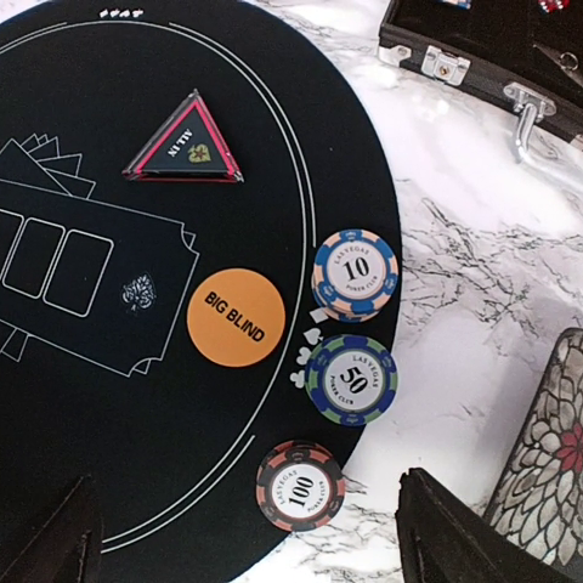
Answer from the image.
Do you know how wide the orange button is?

1.9in

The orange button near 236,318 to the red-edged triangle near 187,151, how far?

3.9in

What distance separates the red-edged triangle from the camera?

9.0in

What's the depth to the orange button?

8.1in

